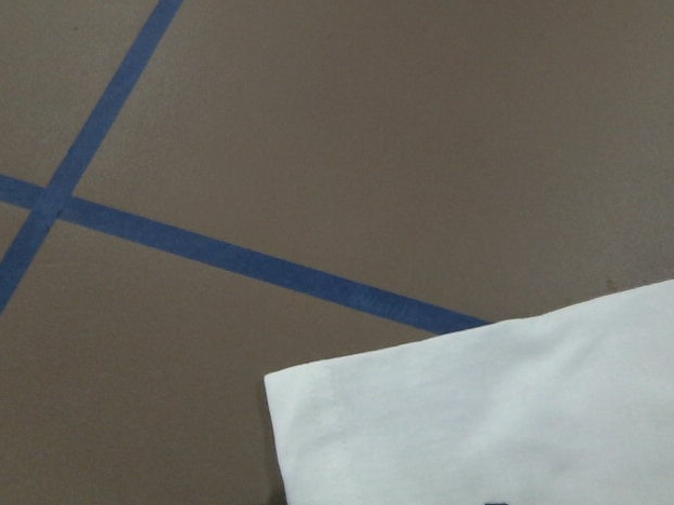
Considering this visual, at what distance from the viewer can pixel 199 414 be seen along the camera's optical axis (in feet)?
0.527

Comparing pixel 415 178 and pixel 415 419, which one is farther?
pixel 415 178

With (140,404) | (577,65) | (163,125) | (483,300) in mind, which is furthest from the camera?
(577,65)

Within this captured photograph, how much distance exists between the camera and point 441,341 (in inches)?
6.81

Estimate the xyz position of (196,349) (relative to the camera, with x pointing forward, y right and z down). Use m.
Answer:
(0.168, -0.047, 0.032)

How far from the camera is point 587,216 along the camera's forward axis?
19.7 cm

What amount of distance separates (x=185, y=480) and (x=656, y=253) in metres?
0.187

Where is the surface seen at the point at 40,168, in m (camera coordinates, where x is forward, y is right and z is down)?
(0.191, -0.113, -0.032)

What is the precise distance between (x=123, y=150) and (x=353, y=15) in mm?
119

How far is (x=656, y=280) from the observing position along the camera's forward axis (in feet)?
0.616

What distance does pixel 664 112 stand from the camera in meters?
0.219

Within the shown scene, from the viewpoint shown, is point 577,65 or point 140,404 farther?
point 577,65

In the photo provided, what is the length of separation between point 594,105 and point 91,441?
0.234m

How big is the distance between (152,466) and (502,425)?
0.112 metres

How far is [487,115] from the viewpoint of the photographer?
0.698ft

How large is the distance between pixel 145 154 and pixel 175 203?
2.5 cm

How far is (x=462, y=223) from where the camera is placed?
0.631 feet

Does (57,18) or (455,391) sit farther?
(57,18)

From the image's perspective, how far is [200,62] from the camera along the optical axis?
0.215 metres

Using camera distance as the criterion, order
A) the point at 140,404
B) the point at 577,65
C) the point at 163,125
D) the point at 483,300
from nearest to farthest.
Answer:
the point at 140,404, the point at 483,300, the point at 163,125, the point at 577,65

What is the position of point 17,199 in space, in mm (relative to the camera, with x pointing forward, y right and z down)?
(186, -118, -20)

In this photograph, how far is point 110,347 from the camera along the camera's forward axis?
0.549ft

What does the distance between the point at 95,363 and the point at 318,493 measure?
3.28 inches
